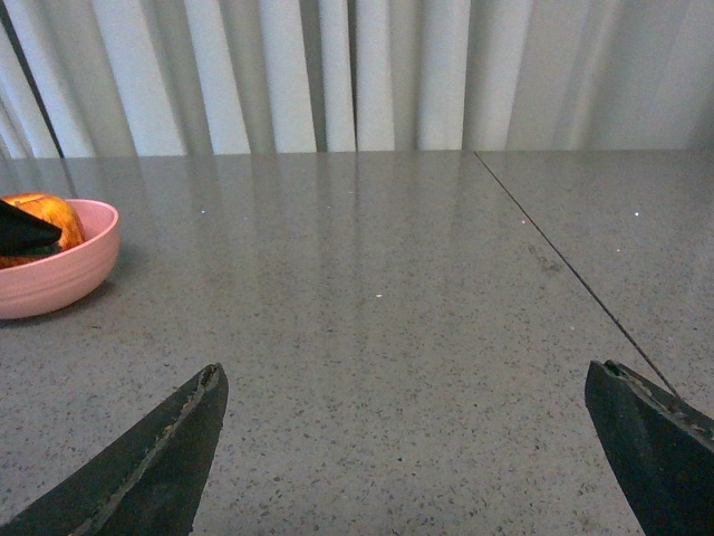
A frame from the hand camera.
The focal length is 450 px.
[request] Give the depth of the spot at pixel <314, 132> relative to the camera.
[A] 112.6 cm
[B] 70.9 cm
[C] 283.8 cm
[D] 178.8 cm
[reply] B
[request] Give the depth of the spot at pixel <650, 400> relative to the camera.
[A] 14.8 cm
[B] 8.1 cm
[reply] B
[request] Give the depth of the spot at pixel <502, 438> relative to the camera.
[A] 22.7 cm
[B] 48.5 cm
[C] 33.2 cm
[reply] A
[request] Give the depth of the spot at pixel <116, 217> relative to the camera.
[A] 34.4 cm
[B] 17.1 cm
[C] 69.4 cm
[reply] A
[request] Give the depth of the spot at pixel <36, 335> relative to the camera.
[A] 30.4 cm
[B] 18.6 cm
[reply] A
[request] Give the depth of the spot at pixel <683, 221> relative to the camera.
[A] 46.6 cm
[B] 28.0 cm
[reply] A
